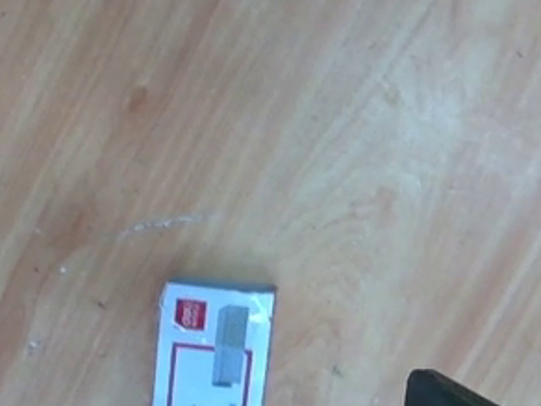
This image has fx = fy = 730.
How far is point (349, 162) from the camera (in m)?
0.244
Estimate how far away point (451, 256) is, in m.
0.248
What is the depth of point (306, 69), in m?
0.240
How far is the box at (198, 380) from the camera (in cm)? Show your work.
Physical size ≈ 3.6 cm
Opposite edges: (156, 377), (263, 387)
Apparent size = √((263 - 156)² + (387 - 377)²) = 107 px
Distance from the camera = focal length · physical size / apparent size = 730 · 3.6 / 107 = 24.6 cm
